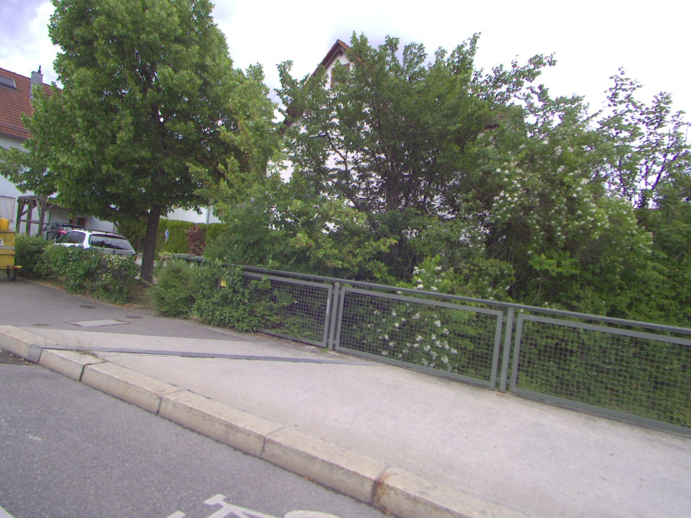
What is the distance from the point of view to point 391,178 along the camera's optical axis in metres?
9.15

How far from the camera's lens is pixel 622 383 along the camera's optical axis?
9031 mm

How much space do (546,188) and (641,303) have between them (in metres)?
3.38

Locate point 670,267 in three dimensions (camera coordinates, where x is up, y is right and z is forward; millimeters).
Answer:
(-169, 6611, 8957)

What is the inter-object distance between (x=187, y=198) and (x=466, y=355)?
7.16m

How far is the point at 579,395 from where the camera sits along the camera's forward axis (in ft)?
28.4

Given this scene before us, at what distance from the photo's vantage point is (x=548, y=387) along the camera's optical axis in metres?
8.51

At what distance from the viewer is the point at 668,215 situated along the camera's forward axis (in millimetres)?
9382

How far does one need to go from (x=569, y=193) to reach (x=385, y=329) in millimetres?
4520

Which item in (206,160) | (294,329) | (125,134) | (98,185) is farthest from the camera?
(206,160)

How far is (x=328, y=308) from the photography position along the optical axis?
671cm

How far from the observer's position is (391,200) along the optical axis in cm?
924

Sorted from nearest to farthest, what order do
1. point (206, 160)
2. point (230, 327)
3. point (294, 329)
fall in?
point (294, 329) < point (230, 327) < point (206, 160)

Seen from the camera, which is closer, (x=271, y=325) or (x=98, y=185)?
(x=271, y=325)

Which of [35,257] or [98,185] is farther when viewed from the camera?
[35,257]

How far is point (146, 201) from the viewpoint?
31.2ft

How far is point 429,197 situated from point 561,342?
15.0 ft

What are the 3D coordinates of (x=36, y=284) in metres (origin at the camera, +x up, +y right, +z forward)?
(-0.60, -7.67, 10.23)

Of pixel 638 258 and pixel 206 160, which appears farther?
pixel 206 160

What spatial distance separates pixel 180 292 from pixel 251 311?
1.61 m

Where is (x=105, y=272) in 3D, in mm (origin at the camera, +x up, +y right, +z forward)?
(-277, -5248, 9085)

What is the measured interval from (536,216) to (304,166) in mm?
4448

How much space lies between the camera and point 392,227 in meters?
7.98
